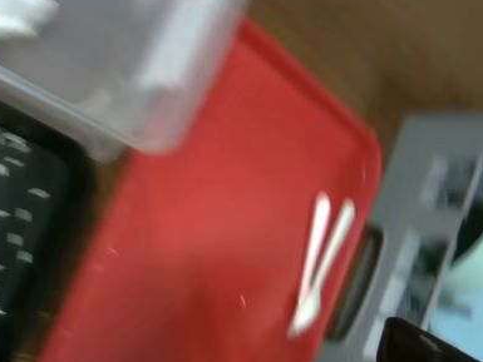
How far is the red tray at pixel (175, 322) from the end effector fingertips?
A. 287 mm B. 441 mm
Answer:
A
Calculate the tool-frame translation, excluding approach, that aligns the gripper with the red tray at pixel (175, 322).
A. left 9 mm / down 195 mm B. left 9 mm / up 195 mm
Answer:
A
